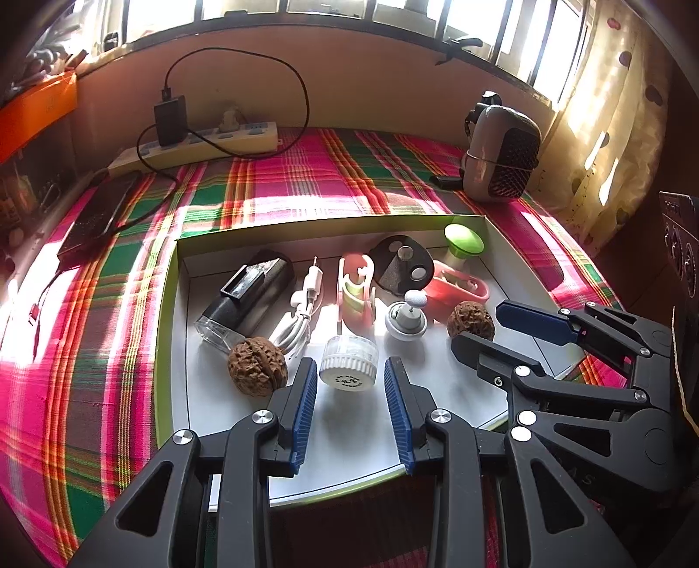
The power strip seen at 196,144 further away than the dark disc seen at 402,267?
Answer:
yes
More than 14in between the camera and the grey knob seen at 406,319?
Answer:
no
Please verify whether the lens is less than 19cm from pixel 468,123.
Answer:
no
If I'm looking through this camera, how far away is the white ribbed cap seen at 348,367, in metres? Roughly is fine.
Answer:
0.12m
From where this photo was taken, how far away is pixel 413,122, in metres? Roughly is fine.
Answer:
0.44m
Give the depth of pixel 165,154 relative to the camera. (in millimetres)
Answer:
256mm
